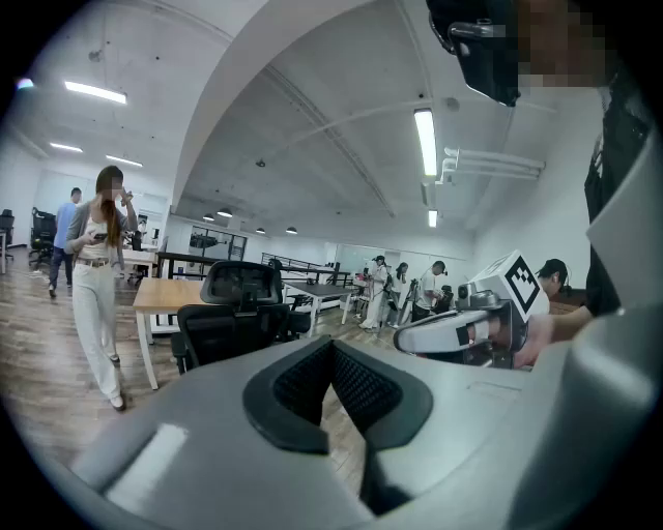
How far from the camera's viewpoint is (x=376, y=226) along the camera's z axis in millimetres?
5640

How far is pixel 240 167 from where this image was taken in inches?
146.14

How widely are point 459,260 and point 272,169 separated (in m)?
6.254

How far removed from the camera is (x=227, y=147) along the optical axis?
2.858 metres

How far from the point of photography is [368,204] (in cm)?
521.0

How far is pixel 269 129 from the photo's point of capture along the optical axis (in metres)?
2.397

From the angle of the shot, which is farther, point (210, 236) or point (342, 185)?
point (210, 236)

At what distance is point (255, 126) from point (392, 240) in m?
5.161

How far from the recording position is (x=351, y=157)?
8.922 feet

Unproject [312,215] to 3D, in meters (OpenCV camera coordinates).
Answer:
(-0.759, -1.960, 6.342)

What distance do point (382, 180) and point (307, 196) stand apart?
280.4cm

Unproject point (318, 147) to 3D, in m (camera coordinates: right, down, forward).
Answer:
(-0.252, -2.435, 2.854)

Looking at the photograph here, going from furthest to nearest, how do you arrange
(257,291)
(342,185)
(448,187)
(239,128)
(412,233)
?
(412,233) > (342,185) > (448,187) > (239,128) > (257,291)

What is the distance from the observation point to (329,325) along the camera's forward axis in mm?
3027

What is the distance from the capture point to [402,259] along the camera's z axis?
207.61 inches

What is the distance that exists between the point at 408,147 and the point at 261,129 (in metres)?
2.833

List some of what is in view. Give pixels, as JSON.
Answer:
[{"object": "standing person", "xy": [97, 278]}, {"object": "floor", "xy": [48, 342]}]

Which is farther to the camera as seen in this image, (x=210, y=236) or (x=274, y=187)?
(x=210, y=236)
